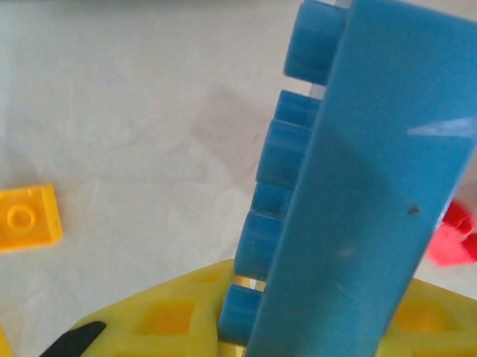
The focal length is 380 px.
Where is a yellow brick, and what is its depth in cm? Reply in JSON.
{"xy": [21, 216], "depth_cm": 19.7}
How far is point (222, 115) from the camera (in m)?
0.212
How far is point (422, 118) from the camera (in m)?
0.049
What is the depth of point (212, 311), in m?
0.066
